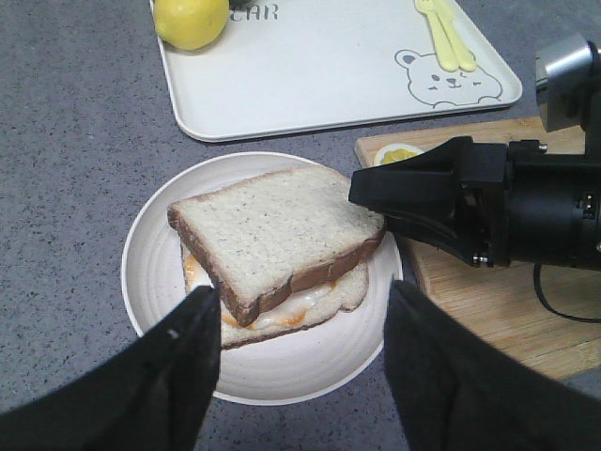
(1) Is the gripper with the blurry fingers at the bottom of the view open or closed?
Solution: The gripper is open.
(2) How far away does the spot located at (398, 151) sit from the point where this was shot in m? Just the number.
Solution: 0.418
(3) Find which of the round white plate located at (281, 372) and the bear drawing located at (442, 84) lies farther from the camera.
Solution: bear drawing
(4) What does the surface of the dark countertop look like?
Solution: Dark grey with fine speckles
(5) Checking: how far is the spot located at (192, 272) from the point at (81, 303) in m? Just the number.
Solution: 0.078
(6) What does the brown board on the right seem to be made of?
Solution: Wood
